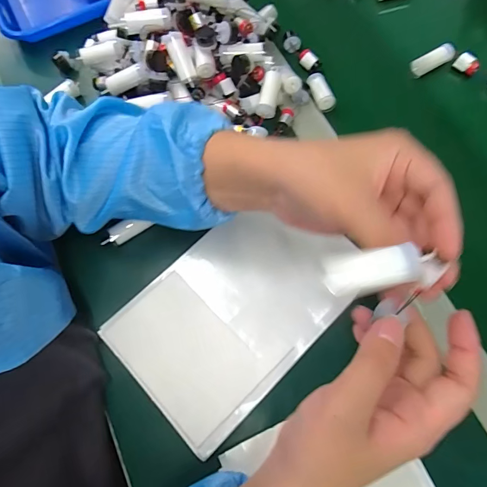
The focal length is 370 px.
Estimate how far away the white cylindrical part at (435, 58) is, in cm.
46.1
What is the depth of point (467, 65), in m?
0.456
